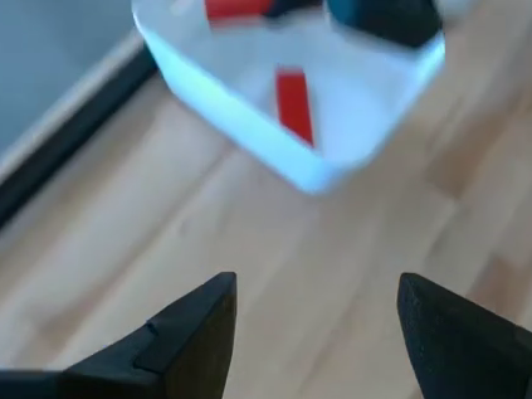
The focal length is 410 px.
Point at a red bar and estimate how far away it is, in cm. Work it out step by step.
Location: (291, 79)
Endpoints: (278, 110), (308, 106)
Size in pixels = √((308 − 278)² + (110 − 106)²) = 30 px
Real size ≈ 2.5 cm
Distance from the camera = focal length × real size / size in pixels = 410 × 2.5 / 30 = 34.2 cm
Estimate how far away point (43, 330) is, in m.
0.289
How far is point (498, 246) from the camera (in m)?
0.335
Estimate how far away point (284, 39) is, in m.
0.370
